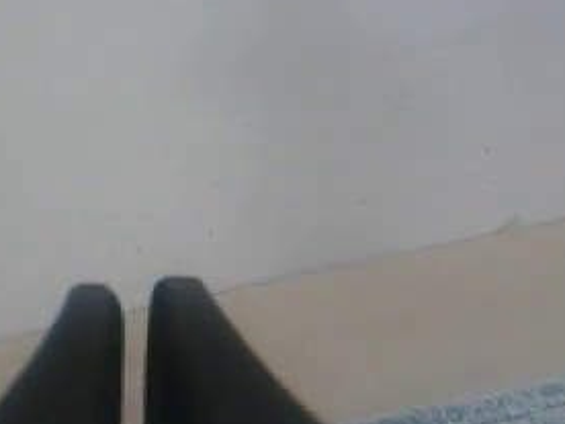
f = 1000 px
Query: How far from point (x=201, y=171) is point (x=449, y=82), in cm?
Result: ~18.0 cm
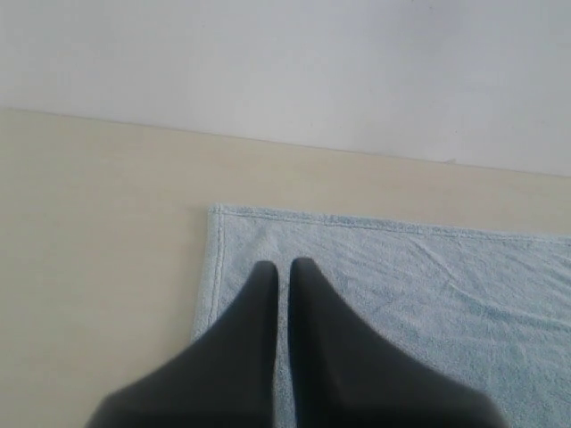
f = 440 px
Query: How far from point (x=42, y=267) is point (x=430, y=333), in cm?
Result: ~44.3 cm
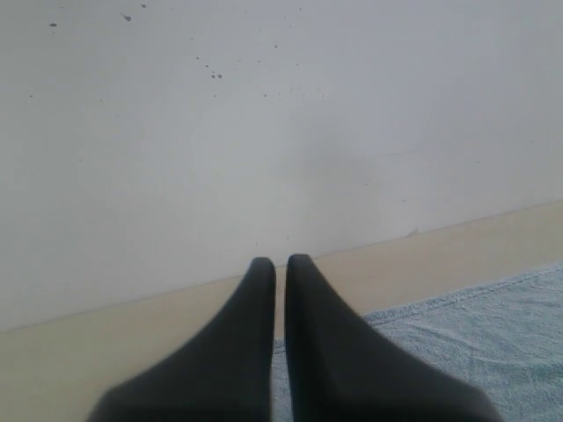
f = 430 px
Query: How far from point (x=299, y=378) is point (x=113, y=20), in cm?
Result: ~60.3 cm
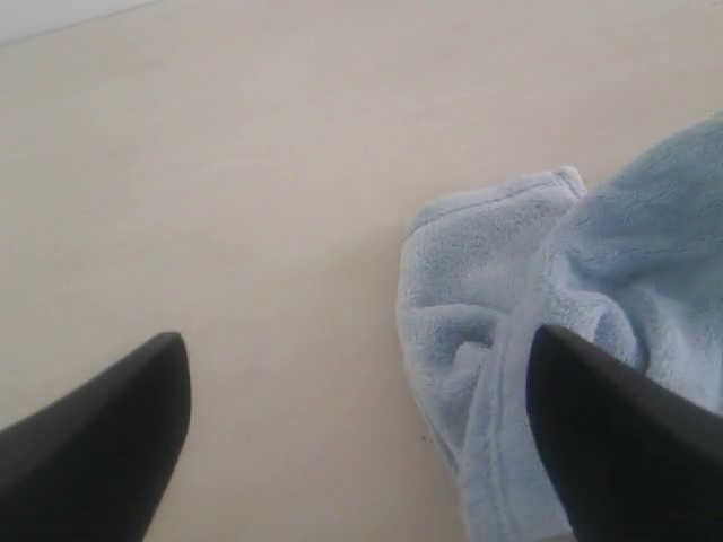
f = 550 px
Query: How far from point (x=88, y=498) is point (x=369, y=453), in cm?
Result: ~26.5 cm
